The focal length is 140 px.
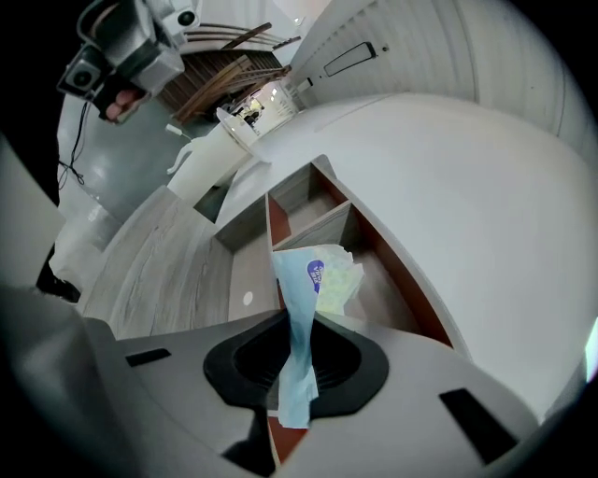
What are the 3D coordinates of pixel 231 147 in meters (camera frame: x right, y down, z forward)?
(-0.448, -0.595, 0.782)

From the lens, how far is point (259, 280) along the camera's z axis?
0.49 m

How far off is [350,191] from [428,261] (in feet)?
1.16

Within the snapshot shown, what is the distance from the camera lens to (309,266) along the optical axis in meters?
0.10

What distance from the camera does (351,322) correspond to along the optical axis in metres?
0.08

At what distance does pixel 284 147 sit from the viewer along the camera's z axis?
1.43 m

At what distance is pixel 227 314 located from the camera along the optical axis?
1.547ft

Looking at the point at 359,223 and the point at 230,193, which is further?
the point at 230,193

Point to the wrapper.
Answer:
[299, 345]

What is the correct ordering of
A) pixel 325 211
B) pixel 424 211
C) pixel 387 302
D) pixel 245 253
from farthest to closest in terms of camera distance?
pixel 245 253
pixel 325 211
pixel 424 211
pixel 387 302

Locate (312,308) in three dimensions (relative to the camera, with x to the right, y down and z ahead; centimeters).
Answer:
(0.9, 4.7, 8.8)

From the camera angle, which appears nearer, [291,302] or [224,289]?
[291,302]

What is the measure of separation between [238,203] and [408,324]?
1189mm

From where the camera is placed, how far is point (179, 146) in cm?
120.8

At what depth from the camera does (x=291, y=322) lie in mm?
90

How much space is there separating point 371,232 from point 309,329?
0.23m

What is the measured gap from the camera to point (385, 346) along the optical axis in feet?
0.16

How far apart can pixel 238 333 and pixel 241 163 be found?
1.79m
